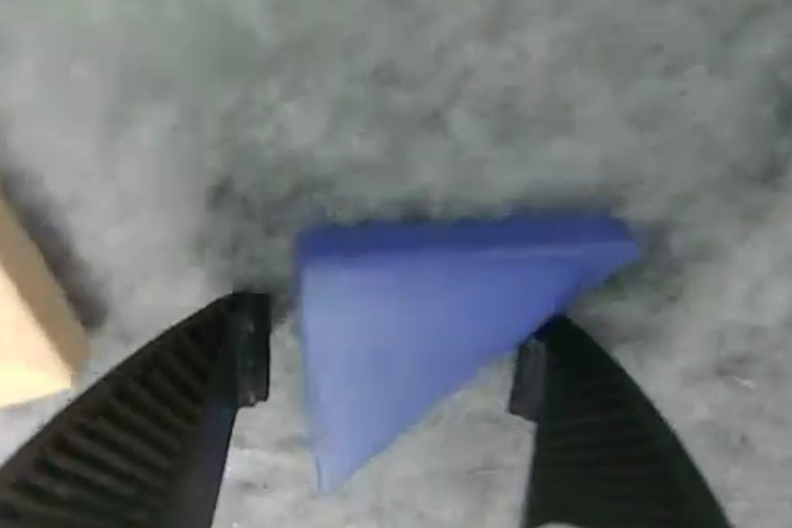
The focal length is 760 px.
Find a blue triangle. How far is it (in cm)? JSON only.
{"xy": [408, 307], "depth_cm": 10.5}
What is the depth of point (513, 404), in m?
0.12
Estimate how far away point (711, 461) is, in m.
0.13
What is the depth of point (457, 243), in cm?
10.3
